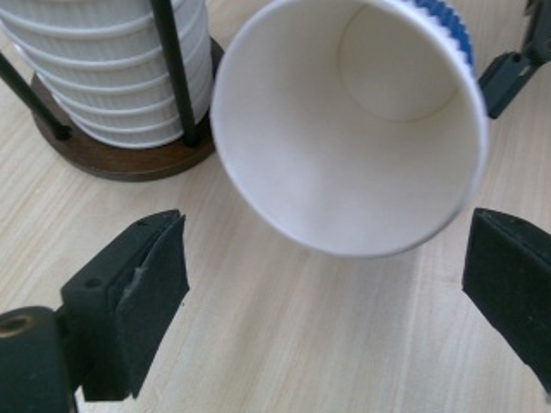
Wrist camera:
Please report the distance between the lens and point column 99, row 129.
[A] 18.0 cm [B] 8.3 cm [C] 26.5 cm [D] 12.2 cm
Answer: [A] 18.0 cm
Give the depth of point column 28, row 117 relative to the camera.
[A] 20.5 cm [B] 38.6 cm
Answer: [A] 20.5 cm
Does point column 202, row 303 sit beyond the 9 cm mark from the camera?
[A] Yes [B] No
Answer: [A] Yes
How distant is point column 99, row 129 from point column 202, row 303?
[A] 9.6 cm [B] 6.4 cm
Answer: [A] 9.6 cm
